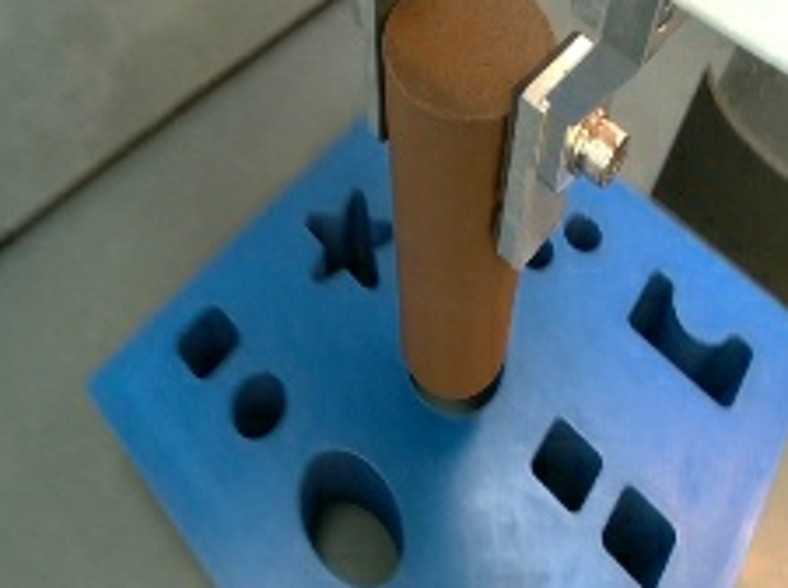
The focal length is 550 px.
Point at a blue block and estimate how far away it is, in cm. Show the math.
Pixel: (590, 526)
Edges: (139, 333), (745, 552)
Apparent span = sqrt((745 - 139)^2 + (552 - 333)^2) = 644 px
Actual span: about 25.1 cm
Depth = focal length * actual span / apparent span = 550 * 25.1 / 644 = 21.4 cm
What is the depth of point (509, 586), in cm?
19.6
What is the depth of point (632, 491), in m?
0.215
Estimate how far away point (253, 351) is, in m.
0.231
